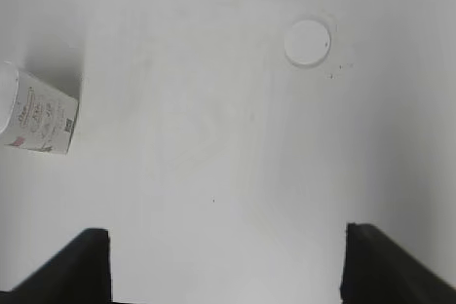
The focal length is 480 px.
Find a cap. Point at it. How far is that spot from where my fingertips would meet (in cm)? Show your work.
Where the fingertips would meet: pixel (227, 262), depth ≈ 12.1 cm
Cap: pixel (308, 41), depth ≈ 40.9 cm
Ahead = object depth - fingertip depth = 40.9 - 12.1 = 28.8 cm
Right of the fingertips ≈ 6.6 cm
Down from the fingertips ≈ -12.9 cm
Straight-line distance = √(ahead² + right² + down²) = √(28.8² + 6.6² + (-12.9)²) = 32.2 cm
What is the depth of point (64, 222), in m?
0.433
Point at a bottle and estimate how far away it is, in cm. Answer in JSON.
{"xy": [5, 107], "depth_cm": 34.4}
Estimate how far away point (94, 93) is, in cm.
44.0
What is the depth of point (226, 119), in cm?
41.7
